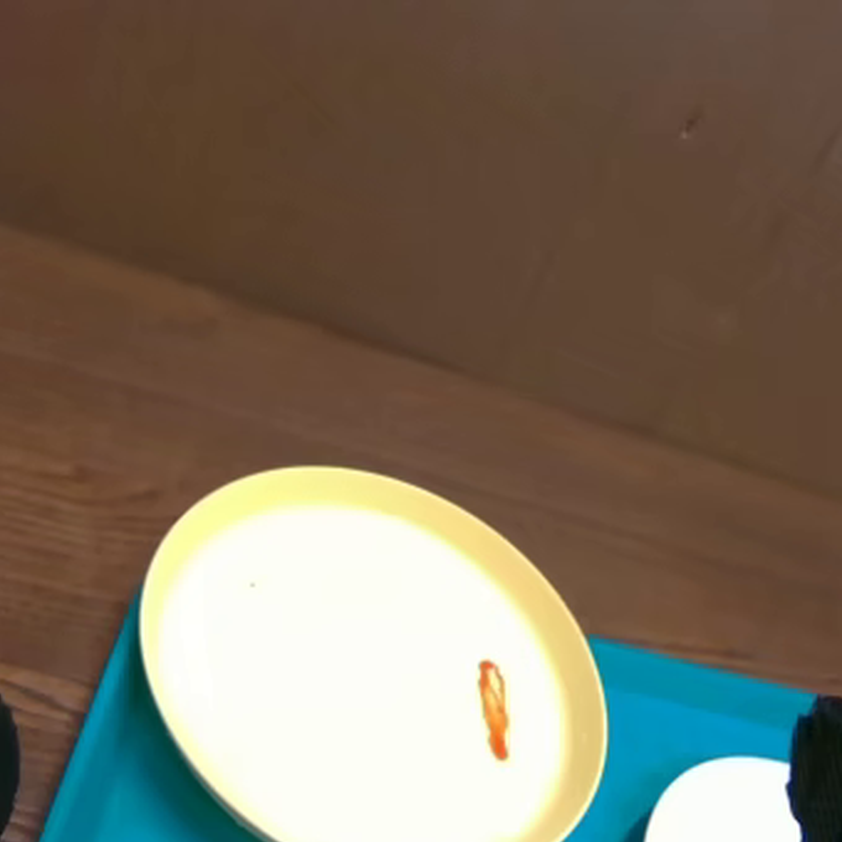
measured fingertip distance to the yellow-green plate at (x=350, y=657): 0.230 meters.
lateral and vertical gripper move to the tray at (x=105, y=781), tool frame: Left by 0.093 meters and down by 0.130 meters.
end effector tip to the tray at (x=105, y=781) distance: 0.192 meters.
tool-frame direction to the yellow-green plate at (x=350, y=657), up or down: Down.
